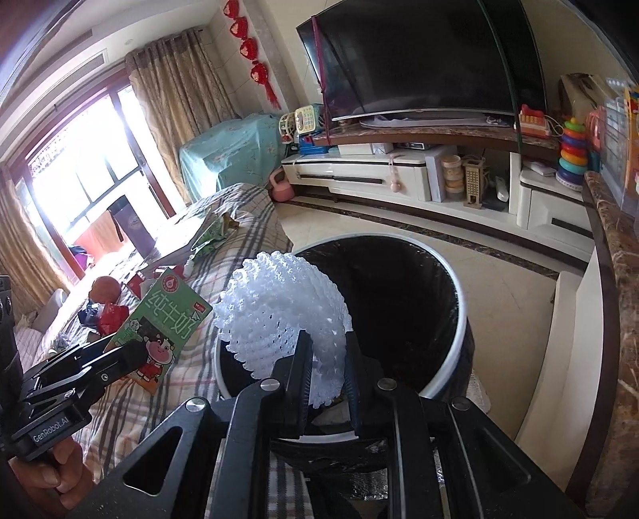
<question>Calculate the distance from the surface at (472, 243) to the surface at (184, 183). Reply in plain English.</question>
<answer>About 250.2 cm, straight-line.</answer>
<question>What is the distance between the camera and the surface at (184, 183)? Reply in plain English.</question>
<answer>209.0 cm, roughly.</answer>
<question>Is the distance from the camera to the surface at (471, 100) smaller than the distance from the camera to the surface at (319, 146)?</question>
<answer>Yes</answer>
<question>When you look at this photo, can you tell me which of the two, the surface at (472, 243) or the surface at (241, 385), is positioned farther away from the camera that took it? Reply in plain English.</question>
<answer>Farther: the surface at (472, 243)</answer>
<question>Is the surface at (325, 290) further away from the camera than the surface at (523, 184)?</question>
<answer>No</answer>
